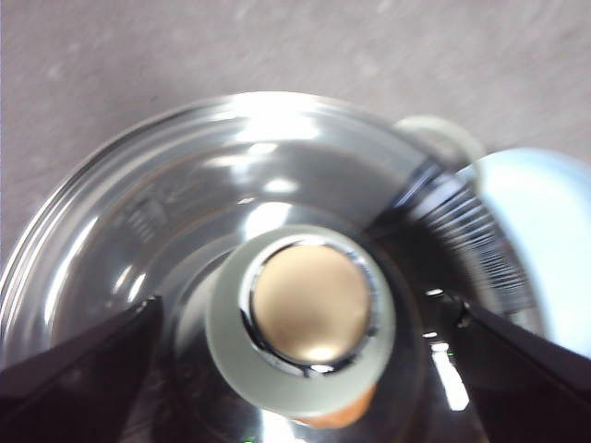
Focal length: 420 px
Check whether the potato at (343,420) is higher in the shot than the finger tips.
no
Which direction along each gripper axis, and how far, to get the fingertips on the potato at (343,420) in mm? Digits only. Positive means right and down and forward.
[15, 51, 5]
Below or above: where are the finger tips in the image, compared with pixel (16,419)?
above
